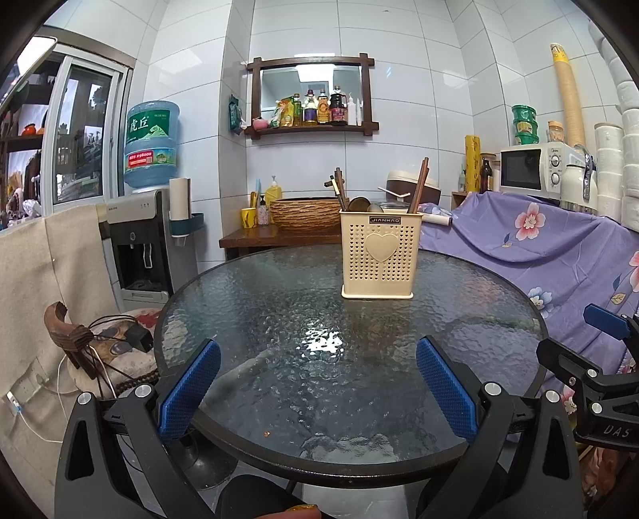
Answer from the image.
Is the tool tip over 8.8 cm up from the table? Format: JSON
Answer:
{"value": true}
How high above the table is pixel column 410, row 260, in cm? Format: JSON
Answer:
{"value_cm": 7.7}
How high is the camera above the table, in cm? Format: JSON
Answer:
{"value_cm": 19.9}
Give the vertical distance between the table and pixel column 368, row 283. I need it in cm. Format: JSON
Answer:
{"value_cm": 3.3}
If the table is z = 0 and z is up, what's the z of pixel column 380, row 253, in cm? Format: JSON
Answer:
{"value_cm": 8.9}
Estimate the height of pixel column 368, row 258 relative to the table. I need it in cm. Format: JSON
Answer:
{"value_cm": 7.9}
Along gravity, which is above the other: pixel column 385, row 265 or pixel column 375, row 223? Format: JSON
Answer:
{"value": "pixel column 375, row 223"}
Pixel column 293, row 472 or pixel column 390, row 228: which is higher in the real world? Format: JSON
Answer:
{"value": "pixel column 390, row 228"}
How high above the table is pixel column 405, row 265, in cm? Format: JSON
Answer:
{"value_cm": 6.7}
